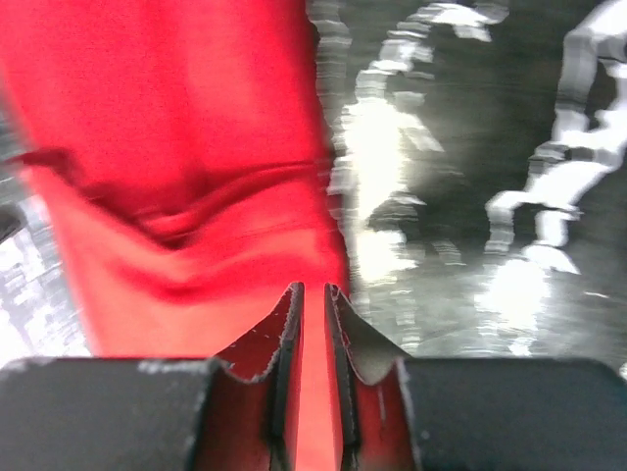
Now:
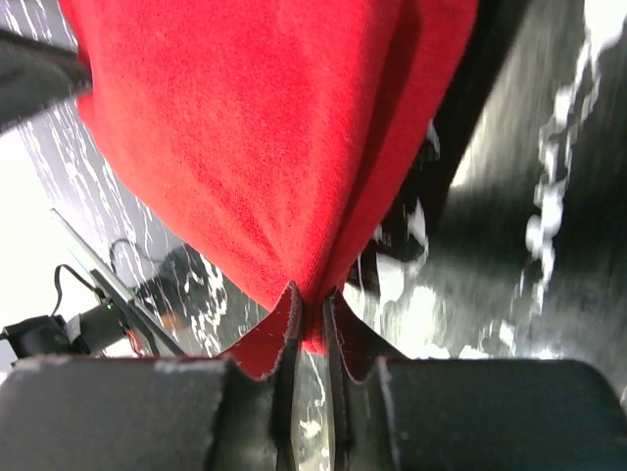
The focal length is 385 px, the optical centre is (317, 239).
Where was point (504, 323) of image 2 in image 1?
moved
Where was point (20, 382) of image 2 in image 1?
on the gripper
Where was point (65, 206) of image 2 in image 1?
hidden
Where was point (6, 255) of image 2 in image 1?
out of view
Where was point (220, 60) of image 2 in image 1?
hidden
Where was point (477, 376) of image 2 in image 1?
on the gripper
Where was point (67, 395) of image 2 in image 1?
on the gripper
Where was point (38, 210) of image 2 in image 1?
out of view
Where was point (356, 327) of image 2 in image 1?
on the gripper
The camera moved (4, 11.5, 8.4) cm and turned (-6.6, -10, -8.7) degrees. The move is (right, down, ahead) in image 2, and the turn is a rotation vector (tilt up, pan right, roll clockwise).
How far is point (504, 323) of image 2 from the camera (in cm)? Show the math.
Same point in image 1: it moved, so can't triangulate
Depth by eye: about 12.4 cm
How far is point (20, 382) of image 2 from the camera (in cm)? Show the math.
Same point in image 1: it moves with the camera, so can't triangulate
Depth by eye: about 3.3 cm
